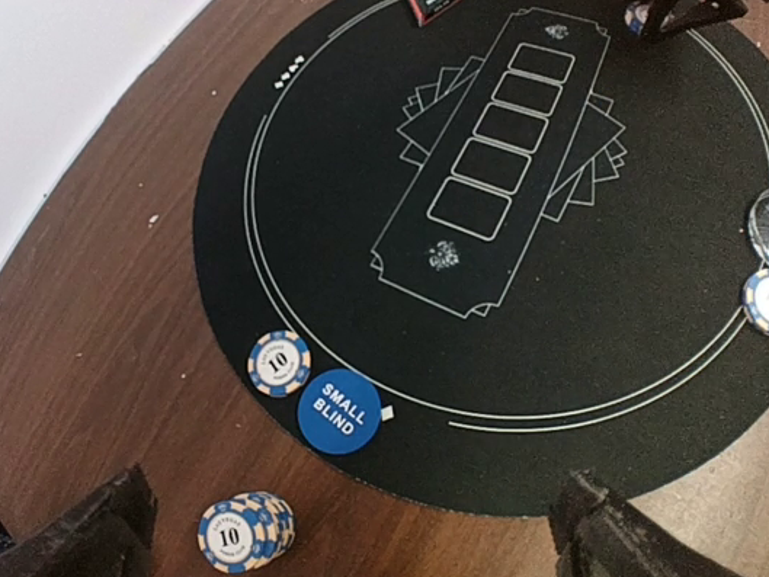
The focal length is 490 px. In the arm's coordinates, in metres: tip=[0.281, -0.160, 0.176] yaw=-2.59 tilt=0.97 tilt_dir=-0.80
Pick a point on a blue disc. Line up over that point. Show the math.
Blue disc: at (339, 406)
Where the gripper would land: (447, 501)
Gap right in the picture ≈ -0.058 m
Gap up in the picture ≈ 0.055 m
Picture right, in the arm's axes = (cos(yaw), sin(yaw)) = (cos(-2.59), sin(-2.59)) = (-0.852, -0.524)
Picture up, in the arm's axes = (-sin(yaw), cos(yaw)) = (0.524, -0.852)
Move = gap right × picture right + gap up × picture up = -0.058 × (-0.852, -0.524) + 0.055 × (0.524, -0.852) = (0.078, -0.016) m
New position = tip + move = (0.281, -0.160) + (0.078, -0.016) = (0.359, -0.176) m
Length of the move = √(0.078² + (-0.016)²) = 0.080 m
Already lined up (within 0.02 m)? 0.080 ≥ 0.02, so no
